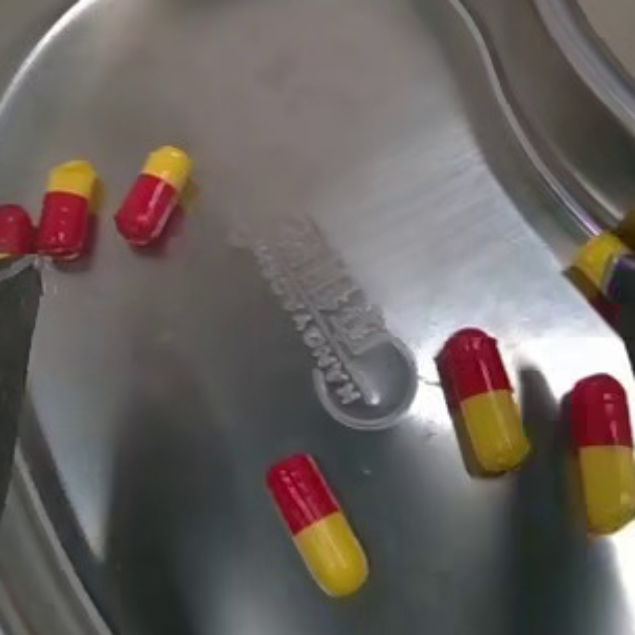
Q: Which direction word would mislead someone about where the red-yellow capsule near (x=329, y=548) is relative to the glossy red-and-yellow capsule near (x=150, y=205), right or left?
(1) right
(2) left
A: (2)
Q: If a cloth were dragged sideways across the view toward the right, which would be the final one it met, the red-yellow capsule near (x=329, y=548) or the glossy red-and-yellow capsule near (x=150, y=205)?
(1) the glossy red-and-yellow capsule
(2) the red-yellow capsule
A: (2)
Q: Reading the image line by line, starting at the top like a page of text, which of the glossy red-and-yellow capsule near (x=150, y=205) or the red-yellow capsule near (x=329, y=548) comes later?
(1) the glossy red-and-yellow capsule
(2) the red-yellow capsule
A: (2)
